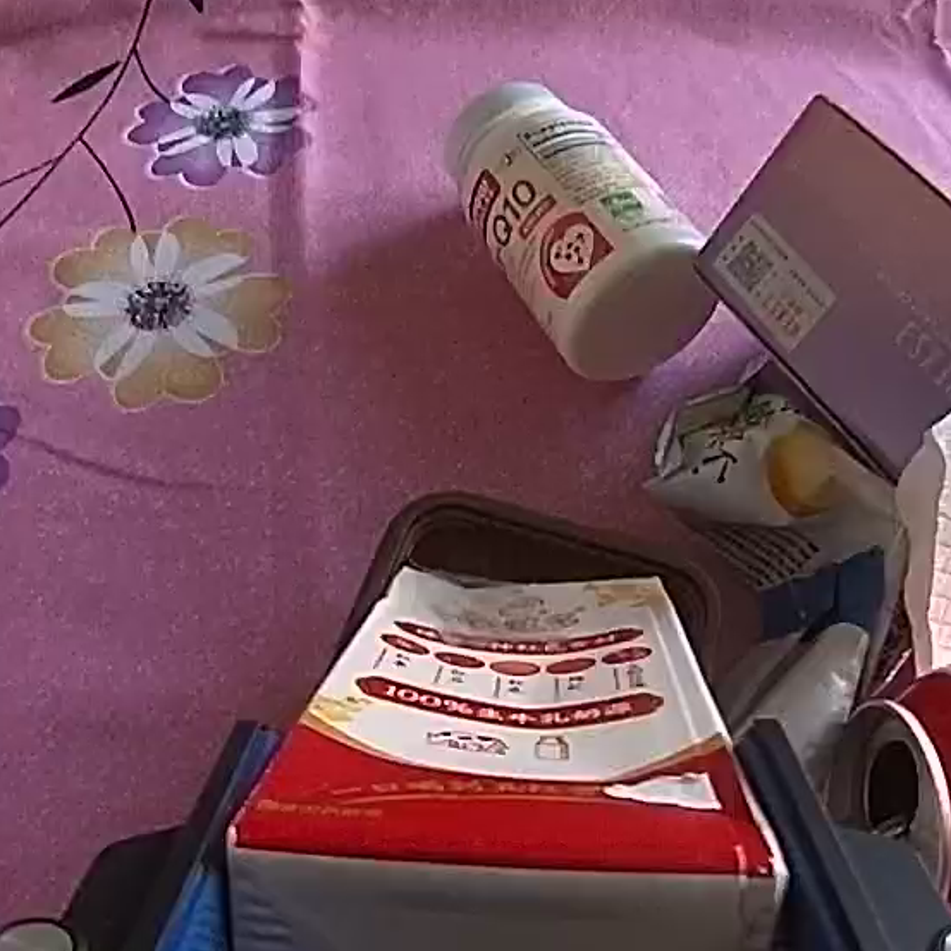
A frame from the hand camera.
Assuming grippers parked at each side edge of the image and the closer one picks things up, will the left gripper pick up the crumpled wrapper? no
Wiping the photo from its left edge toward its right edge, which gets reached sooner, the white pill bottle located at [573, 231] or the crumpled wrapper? the white pill bottle
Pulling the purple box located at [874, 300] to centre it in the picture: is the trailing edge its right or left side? right
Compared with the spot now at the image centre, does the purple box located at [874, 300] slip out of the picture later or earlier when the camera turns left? earlier
